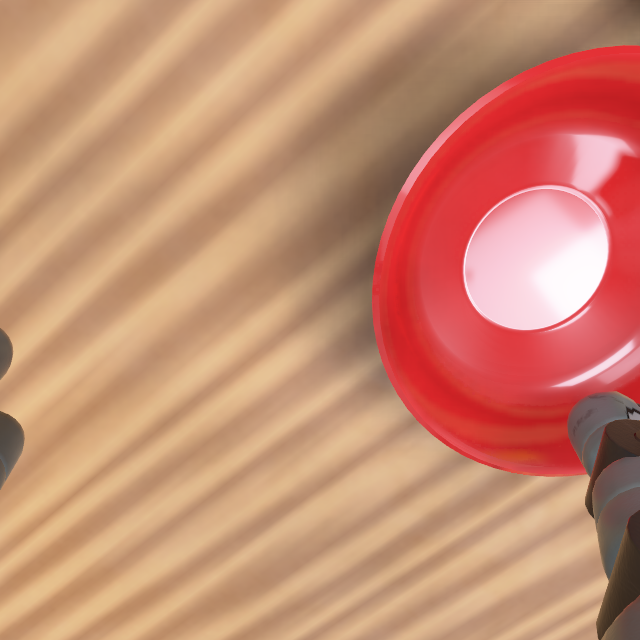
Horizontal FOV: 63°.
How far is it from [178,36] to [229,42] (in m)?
0.016

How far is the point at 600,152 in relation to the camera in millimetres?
172

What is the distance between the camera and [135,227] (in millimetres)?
188

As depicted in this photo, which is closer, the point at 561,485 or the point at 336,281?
the point at 336,281

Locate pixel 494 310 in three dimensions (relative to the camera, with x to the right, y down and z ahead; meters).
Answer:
(0.066, -0.004, 0.196)

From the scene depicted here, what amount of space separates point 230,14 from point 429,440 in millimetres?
176

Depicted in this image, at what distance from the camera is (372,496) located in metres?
0.230

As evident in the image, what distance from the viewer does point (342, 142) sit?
0.181 meters

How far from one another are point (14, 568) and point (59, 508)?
41 mm

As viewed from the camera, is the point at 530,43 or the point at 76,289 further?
the point at 76,289

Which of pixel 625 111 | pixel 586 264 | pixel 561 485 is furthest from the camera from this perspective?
pixel 561 485

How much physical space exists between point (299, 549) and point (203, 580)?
4.8 cm

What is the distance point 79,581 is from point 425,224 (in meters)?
0.221

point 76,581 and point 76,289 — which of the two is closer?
point 76,289

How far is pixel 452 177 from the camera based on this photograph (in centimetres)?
17.0

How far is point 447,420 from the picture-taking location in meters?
0.173

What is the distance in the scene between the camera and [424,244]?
0.179 m

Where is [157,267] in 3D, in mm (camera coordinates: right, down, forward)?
(-60, -19, 193)

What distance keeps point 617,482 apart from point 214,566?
7.71 inches

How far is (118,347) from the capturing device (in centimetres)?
20.3

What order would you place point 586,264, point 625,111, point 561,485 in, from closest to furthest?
point 625,111 < point 586,264 < point 561,485

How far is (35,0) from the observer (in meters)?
0.164

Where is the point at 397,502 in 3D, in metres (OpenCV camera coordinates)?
(0.034, 0.081, 0.231)
